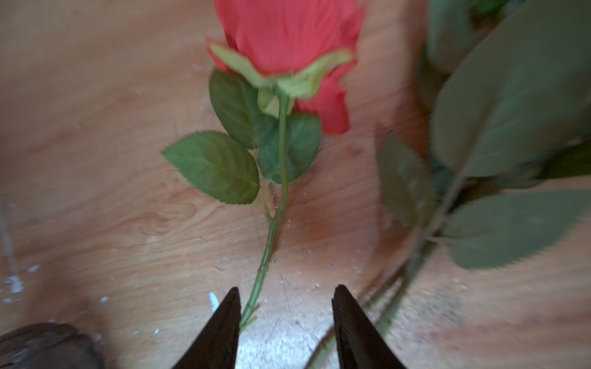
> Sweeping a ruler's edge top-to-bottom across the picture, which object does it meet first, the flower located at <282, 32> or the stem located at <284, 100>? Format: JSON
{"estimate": "the flower"}
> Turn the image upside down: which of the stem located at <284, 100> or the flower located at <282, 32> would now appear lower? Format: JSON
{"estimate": "the flower"}
